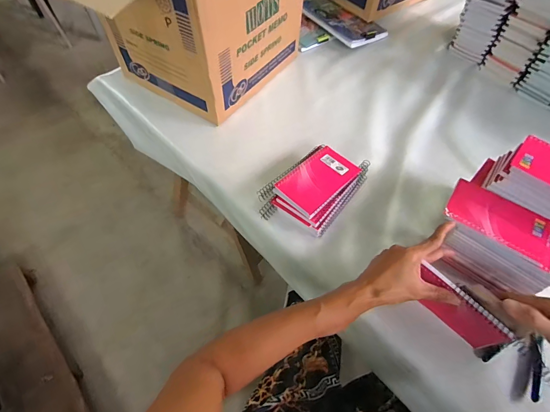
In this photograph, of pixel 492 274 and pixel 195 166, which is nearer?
pixel 492 274

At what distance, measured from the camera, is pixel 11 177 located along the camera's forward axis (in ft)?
5.619

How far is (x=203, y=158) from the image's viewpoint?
60.6 centimetres

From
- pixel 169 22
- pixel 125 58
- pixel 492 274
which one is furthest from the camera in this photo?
pixel 125 58

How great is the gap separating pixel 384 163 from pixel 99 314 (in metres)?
1.213

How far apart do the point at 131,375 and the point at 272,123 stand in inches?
42.13

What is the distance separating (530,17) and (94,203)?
5.296ft

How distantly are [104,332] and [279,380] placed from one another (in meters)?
0.935

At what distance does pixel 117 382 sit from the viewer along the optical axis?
113.4cm

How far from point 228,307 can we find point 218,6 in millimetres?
1123

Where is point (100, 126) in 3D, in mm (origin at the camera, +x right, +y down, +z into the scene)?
(-1050, -477, 1902)

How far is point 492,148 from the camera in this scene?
65.6cm

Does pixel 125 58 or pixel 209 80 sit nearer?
pixel 209 80

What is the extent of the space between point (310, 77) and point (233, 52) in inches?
9.52

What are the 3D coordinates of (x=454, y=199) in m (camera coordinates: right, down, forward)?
(0.262, -0.009, 0.461)

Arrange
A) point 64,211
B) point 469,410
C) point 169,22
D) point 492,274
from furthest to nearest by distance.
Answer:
point 64,211, point 169,22, point 492,274, point 469,410

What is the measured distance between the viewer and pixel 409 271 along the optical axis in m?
0.402

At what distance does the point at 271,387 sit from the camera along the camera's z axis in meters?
0.564

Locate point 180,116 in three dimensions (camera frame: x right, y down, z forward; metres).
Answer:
(-0.197, -0.187, 0.660)

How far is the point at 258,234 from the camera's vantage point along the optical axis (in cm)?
54.4

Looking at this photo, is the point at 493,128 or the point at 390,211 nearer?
the point at 390,211

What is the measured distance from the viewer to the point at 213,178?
584mm

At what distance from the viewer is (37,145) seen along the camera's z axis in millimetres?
1858
